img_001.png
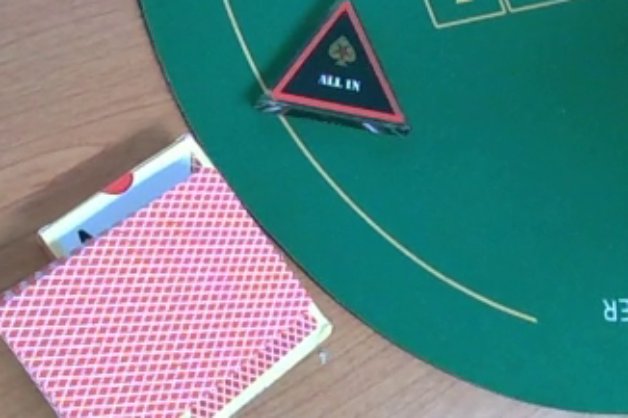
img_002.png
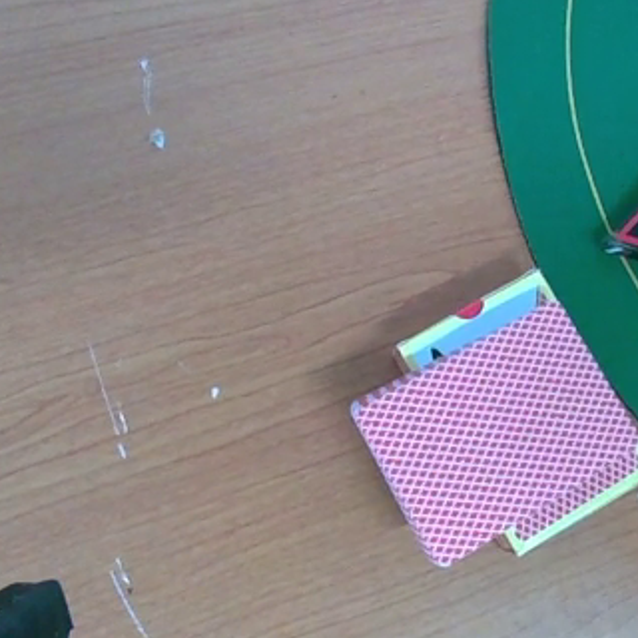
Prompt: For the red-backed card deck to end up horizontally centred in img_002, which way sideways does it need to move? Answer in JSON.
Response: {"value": "left"}

